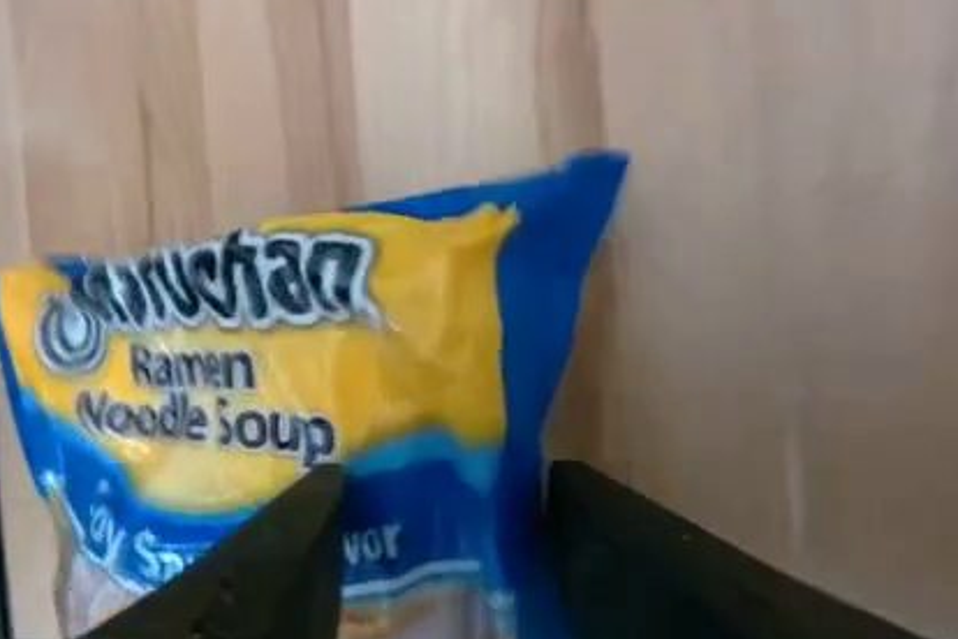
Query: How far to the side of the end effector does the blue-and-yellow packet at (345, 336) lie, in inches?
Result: Looks like 0.5 in left.
